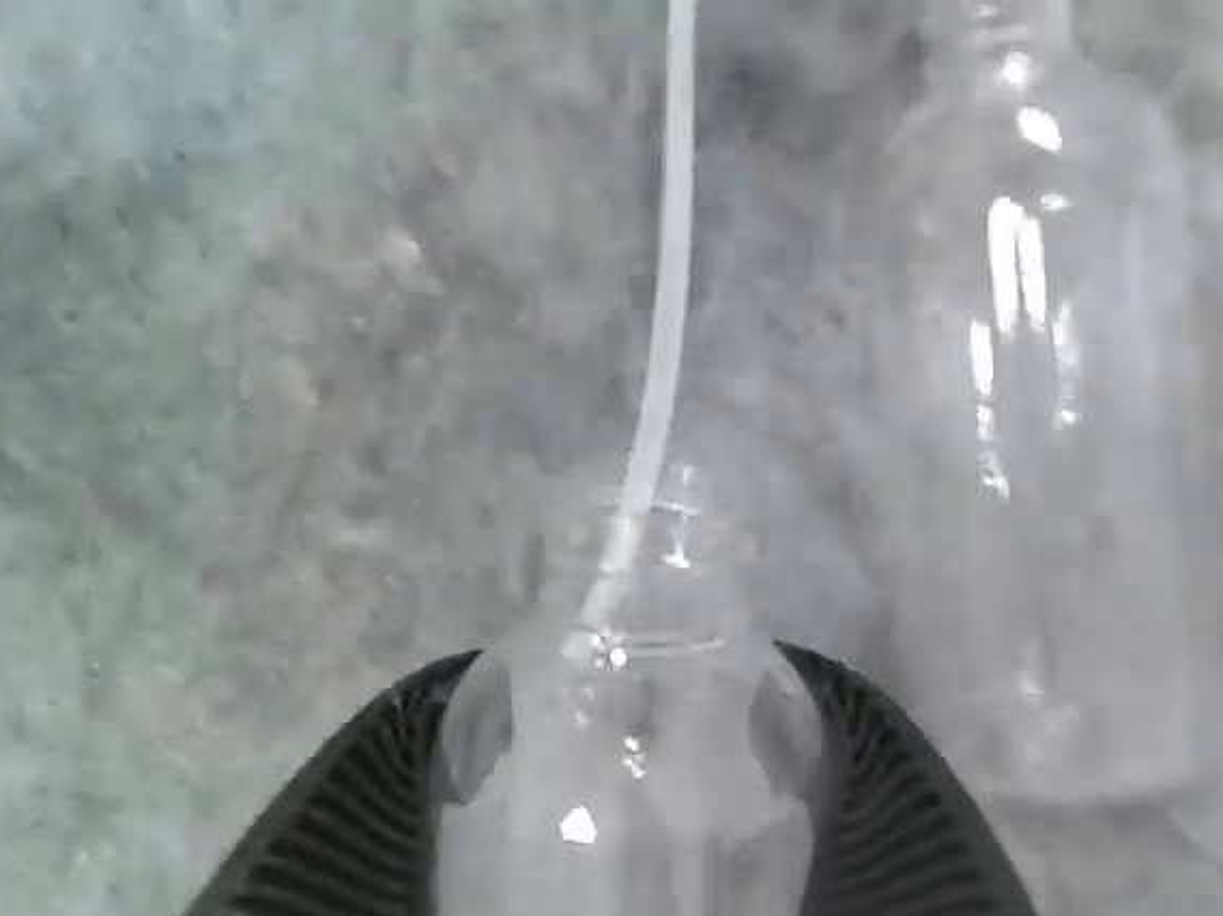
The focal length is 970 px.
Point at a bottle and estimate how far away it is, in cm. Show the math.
Location: (1022, 213)
Edges: (881, 414), (1195, 384)
Size in pixels = sqrt((1195 - 881)^2 + (414 - 384)^2) = 315 px
True size ≈ 5.1 cm
Distance from the camera = focal length * true size / size in pixels = 970 * 5.1 / 315 = 15.7 cm
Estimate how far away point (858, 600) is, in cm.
16.0
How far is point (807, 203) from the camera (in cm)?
14.9
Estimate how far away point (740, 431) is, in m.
0.154
